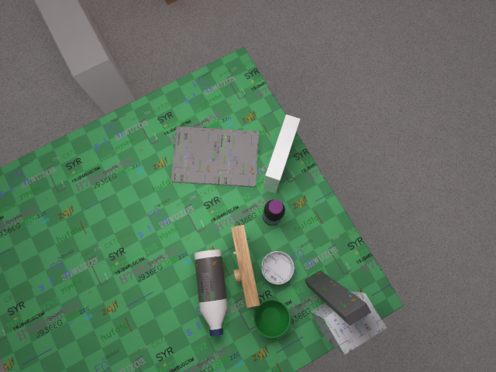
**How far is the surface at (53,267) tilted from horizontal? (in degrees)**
0

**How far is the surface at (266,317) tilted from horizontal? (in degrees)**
2

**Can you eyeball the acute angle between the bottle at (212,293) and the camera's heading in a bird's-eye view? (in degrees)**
8

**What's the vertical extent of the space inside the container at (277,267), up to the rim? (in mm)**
26

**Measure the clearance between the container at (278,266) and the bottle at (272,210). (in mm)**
63

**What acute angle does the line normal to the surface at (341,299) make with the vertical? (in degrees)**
74

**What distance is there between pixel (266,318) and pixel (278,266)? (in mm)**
120

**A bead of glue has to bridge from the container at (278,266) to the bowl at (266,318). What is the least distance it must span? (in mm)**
33

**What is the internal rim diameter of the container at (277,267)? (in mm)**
72

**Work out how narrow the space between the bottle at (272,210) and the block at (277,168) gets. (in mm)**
34

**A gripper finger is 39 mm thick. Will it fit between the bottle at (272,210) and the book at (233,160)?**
Yes.

